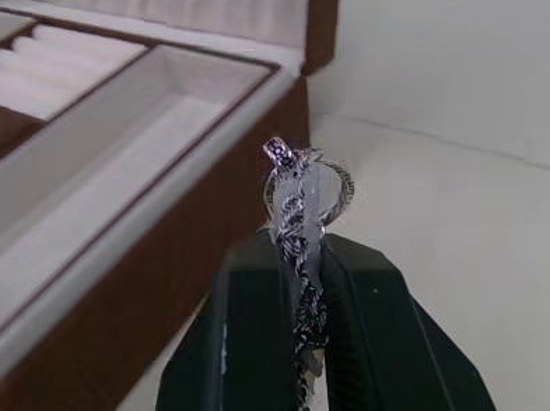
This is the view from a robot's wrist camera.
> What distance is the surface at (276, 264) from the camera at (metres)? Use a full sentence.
Seen from the camera, the surface at (276, 264) lies at a depth of 0.078 metres.
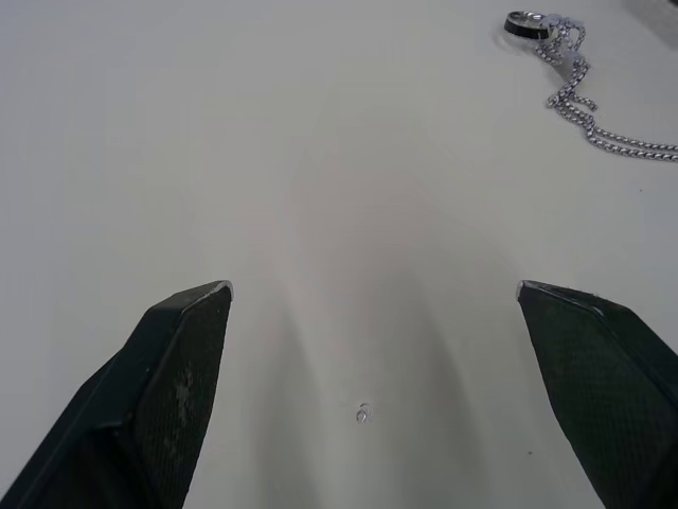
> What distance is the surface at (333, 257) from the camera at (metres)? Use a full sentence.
Seen from the camera, the surface at (333, 257) lies at a depth of 0.148 metres.
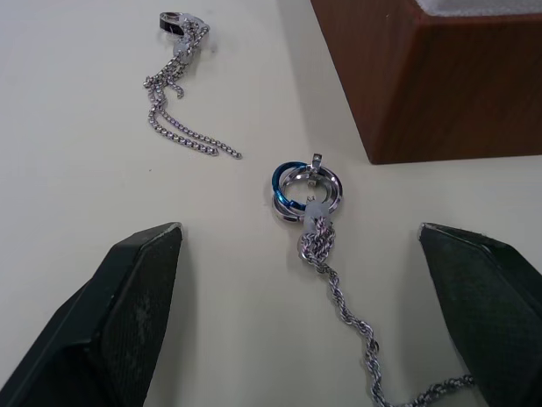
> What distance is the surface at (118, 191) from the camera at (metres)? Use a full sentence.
Seen from the camera, the surface at (118, 191) lies at a depth of 0.114 metres.
